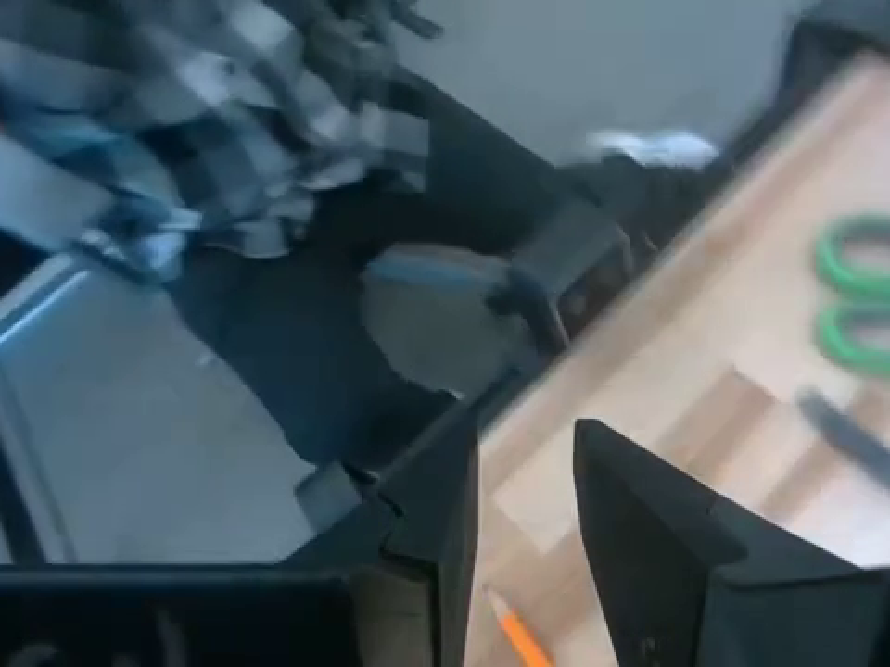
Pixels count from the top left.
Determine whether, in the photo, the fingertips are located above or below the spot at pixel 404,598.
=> Above.
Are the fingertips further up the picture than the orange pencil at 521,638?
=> Yes.
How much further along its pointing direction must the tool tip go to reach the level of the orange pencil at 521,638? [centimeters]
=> 7.4 centimeters.
